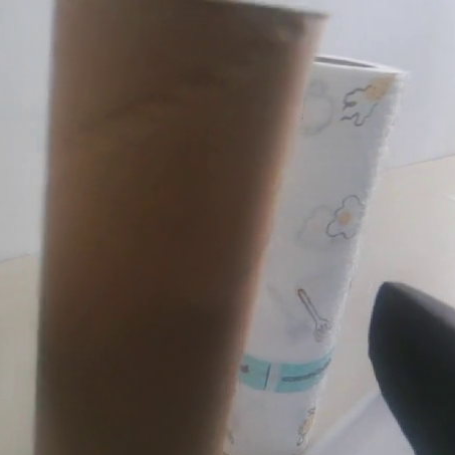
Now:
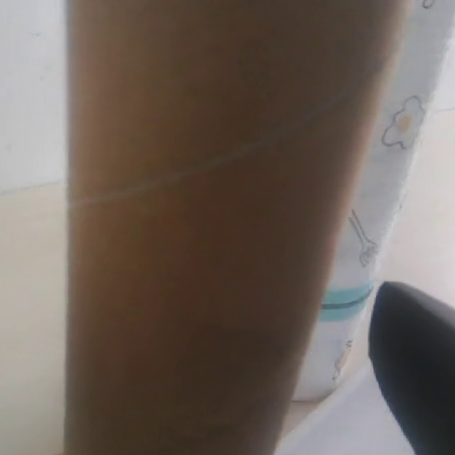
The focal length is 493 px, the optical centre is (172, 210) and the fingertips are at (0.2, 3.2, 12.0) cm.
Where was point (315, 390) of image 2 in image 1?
out of view
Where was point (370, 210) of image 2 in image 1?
[319, 291]
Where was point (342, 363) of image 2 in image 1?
[305, 429]
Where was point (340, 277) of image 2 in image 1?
[297, 352]
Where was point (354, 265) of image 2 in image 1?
[308, 341]
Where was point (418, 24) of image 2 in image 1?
[350, 139]
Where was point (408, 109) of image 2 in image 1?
[347, 206]
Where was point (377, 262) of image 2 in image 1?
[331, 336]
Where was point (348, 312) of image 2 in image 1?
[306, 383]
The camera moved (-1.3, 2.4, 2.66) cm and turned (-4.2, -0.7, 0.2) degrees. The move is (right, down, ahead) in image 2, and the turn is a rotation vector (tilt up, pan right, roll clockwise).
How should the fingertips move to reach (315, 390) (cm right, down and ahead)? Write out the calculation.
Same point in image 1: out of view, so can't triangulate
Estimated depth ≈ 29.6 cm
Right of the camera = (x − centre x) × depth / focal length = (315 − 172) × 29.6 / 493 = 8.6 cm
Down from the camera = (y − centre y) × depth / focal length = (390 − 210) × 29.6 / 493 = 10.8 cm
Offset = (right, down, depth) − fingertips = (8.6, 10.8, 29.6) − (0.2, 3.2, 12.0) = (8.4, 7.6, 17.6) cm
Between the fingers? no
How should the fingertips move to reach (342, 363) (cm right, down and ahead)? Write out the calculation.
Same point in image 1: (305, 429)
Lens distortion: small
Corrected for the turn = (305, 429) rotated by (4.2, 0.7, -0.2) degrees = (308, 387)
Disparity in x = 308 − 342 = -34 px
Pixels from centre = 308 − 172 = 136 px
Depth = (focal length × move right − pixels from centre × move ahead) / disparity = (493 × (-1.3) − 136 × 2.66) / (-34) = (-640.9 − 361.76) / (-34) = -1002.66 / (-34) = 29.5 cm
Right of the camera ≈ 10.0 cm
Down from the camera ≈ 9.0 cm
Offset = (right, down, depth) − fingertips = (10.0, 9.0, 29.5) − (0.2, 3.2, 12.0) = (9.8, 5.8, 17.5) cm
Between the fingers? no
